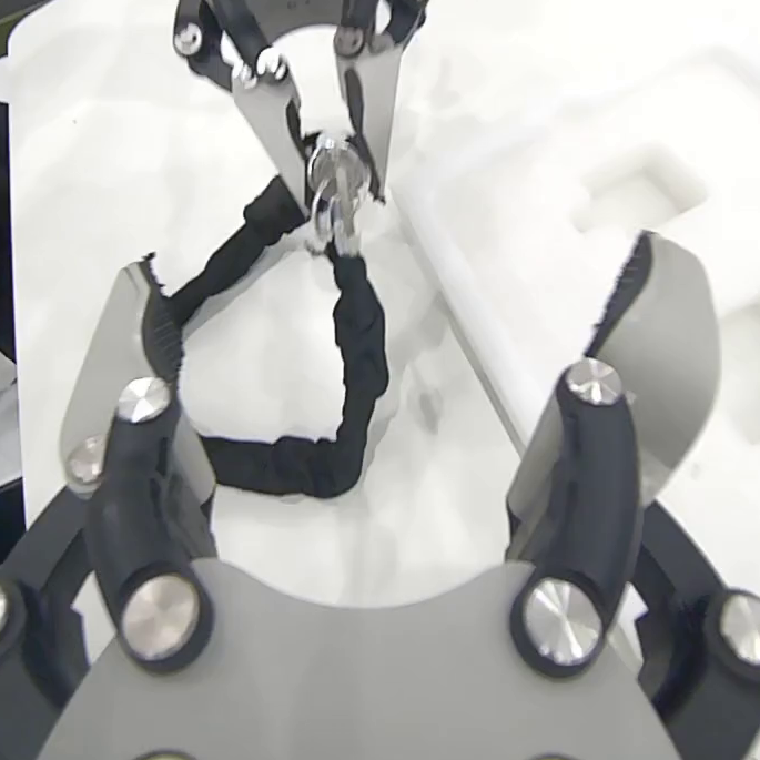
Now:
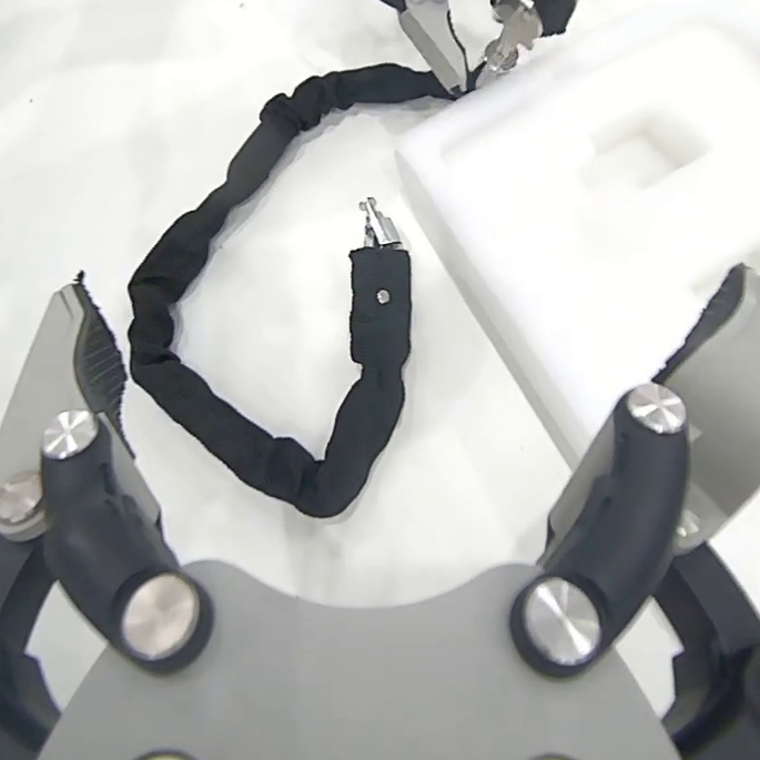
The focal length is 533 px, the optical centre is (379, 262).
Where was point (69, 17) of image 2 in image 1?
[111, 39]
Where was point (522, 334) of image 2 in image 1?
[505, 377]
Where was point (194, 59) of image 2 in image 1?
hidden
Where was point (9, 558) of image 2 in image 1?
on the gripper
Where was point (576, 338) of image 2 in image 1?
hidden
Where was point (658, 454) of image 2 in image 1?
on the gripper
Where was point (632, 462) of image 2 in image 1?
on the gripper
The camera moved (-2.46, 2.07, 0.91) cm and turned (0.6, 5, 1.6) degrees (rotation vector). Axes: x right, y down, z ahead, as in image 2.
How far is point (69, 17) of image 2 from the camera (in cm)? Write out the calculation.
In image 1: (111, 39)
Lens distortion: too large to triangulate
Depth by eye ≈ 44.6 cm
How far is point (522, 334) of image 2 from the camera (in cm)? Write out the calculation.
In image 1: (505, 377)
Lens distortion: small
Corrected for the turn = (505, 377) rotated by (-0.6, -5, -1.6) degrees = (460, 378)
Parallax in x = 460 - 522 = -62 px
Pixels from centre = 460 - 379 = 81 px
Depth = (focal length · move right - pixels from centre · move ahead) / parallax = (533 · (-2.46) - 81 · 0.91) / (-62) = (-1311.18 - 73.71) / (-62) = -1384.89 / (-62) = 22.3 cm
